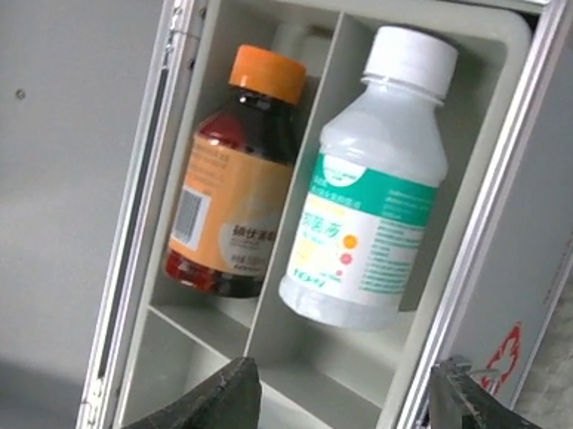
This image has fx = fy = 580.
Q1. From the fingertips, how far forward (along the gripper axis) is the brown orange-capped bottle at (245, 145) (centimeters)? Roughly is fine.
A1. 11 centimetres in the pointing direction.

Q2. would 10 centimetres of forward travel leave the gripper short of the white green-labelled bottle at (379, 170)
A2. Nope

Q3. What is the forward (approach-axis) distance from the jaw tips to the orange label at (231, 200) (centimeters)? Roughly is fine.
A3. The orange label at (231, 200): 10 centimetres.

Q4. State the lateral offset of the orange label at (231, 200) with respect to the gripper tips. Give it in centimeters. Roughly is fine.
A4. Around 5 centimetres to the left.

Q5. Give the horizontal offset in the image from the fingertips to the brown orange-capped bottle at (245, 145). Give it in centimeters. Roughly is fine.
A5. 4 centimetres to the left, approximately.

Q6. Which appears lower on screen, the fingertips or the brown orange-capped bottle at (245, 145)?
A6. The fingertips are lower in the picture.

